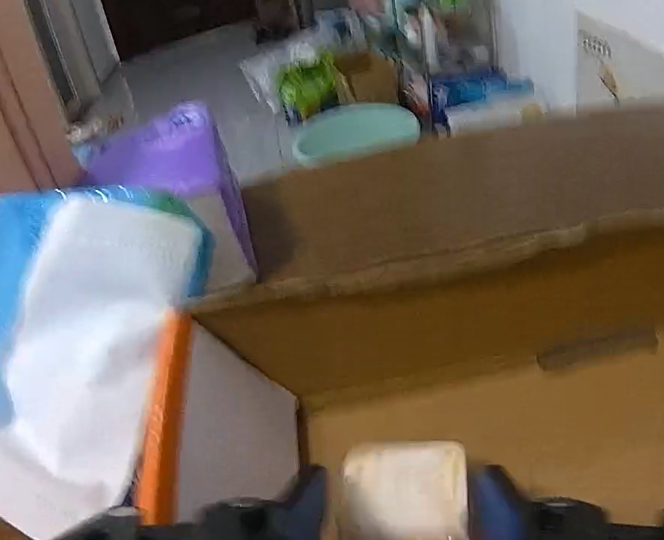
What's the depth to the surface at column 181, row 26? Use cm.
410.4 cm.
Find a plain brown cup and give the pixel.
Not visible.
